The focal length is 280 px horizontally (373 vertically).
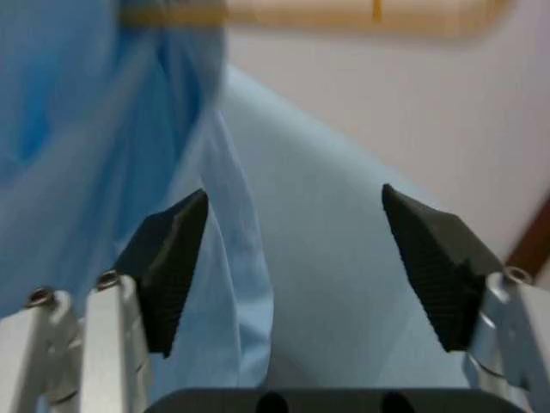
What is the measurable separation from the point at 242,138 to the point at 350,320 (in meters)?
0.370

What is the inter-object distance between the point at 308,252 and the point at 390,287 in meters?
0.167

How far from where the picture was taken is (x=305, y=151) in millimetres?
584

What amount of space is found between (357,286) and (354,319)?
5.2cm

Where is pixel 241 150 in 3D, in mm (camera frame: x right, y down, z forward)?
(-67, -95, 618)

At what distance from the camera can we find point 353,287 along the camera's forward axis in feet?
1.842

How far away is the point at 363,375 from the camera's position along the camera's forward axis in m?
0.561

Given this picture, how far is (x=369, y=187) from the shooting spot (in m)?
0.549

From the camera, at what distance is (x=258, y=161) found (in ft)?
2.006

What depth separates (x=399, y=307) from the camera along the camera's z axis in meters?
0.524

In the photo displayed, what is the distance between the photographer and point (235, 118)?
2.043 feet

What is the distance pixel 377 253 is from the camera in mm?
539

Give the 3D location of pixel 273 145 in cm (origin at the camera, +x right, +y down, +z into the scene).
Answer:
(0.4, -9.9, 60.0)

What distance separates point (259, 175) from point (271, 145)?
0.183 ft

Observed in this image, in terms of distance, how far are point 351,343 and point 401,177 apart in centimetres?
27.8

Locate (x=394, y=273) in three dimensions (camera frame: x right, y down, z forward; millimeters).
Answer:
(235, 95, 529)

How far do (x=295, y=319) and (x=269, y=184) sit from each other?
0.229m

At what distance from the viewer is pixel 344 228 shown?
0.560 metres
